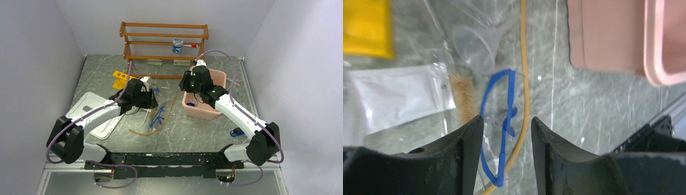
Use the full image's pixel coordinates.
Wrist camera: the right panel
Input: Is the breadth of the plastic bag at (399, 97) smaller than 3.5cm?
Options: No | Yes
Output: No
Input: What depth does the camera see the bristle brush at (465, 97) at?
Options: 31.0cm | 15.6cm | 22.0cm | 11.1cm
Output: 22.0cm
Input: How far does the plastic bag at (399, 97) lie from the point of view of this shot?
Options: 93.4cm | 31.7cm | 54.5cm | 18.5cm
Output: 18.5cm
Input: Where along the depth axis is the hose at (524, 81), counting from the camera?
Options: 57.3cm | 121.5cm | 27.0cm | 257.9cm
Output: 27.0cm
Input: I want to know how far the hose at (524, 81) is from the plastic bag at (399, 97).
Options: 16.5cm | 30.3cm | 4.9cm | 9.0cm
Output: 16.5cm
